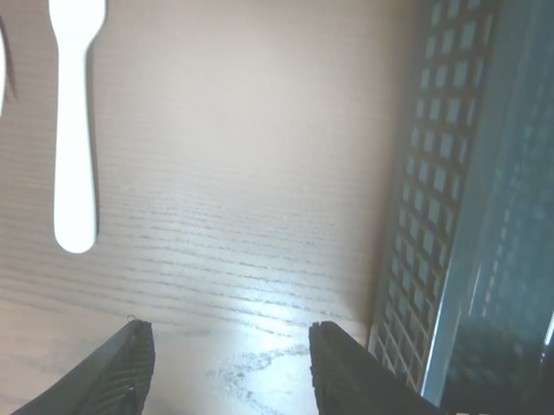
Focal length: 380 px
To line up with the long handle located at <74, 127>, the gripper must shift left.
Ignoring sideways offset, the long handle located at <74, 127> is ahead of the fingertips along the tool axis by one hundred thirteen millimetres.
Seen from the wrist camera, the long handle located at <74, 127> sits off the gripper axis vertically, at twenty-seven millimetres up.
